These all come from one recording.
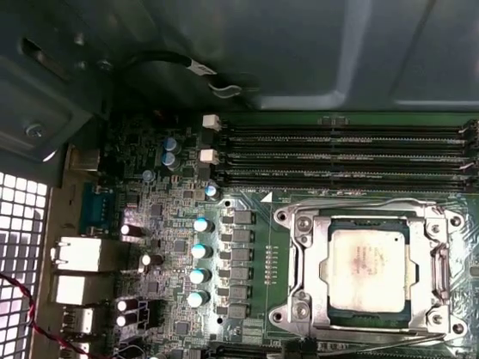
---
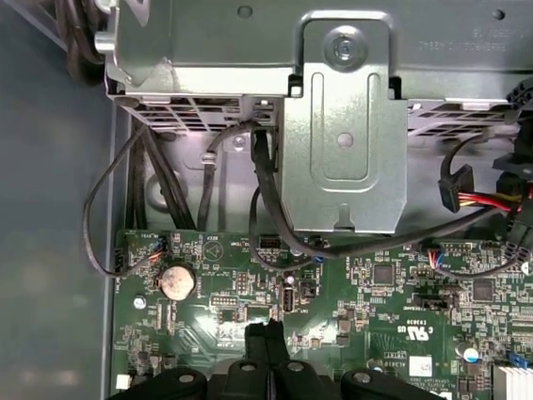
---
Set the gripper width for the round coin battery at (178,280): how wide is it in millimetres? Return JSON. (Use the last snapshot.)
{"value_mm": 20}

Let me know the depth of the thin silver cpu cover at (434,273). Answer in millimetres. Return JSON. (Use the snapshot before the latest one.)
{"value_mm": 175}

